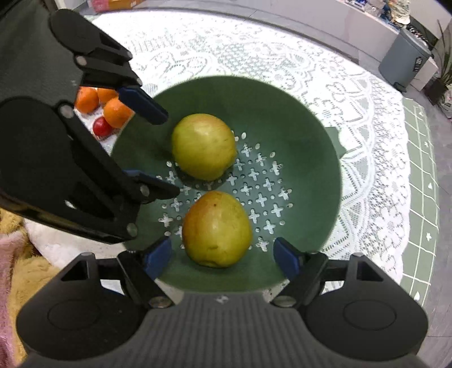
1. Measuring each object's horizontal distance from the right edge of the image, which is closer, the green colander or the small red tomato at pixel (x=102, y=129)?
the green colander
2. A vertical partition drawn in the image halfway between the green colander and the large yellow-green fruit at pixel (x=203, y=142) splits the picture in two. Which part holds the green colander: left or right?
right
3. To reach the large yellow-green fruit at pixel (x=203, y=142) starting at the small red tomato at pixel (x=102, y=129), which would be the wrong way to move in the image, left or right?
left
